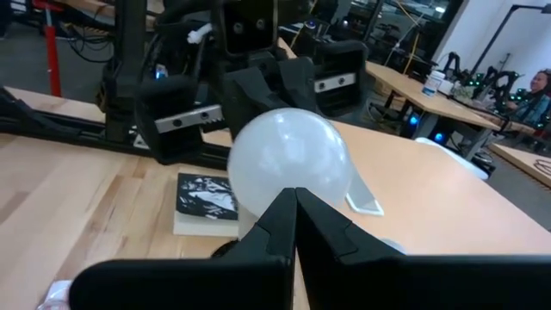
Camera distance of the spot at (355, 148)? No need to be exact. The spot at (355, 148) is at a depth of 92 centimetres.
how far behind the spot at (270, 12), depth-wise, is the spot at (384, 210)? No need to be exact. Depth-wise, the spot at (384, 210) exceeds the spot at (270, 12) by 44 centimetres.
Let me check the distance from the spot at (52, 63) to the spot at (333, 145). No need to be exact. Taking depth into account, the spot at (52, 63) and the spot at (333, 145) are 226 centimetres apart.
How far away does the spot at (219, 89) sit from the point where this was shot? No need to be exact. The spot at (219, 89) has a depth from the camera of 20 centimetres.
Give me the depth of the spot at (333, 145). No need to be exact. Relative to the camera, the spot at (333, 145) sits at a depth of 13 centimetres.
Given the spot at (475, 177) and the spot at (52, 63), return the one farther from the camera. Looking at the spot at (475, 177) and the spot at (52, 63), the one further back is the spot at (52, 63).
